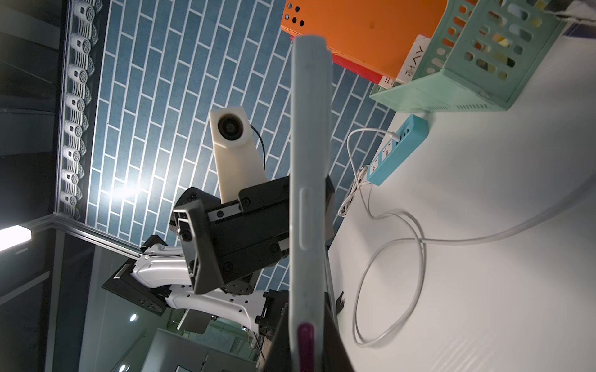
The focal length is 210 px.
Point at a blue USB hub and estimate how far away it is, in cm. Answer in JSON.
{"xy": [413, 132], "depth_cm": 37.1}
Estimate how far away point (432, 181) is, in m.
0.31
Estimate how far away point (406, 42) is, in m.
0.32
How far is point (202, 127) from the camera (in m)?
0.64
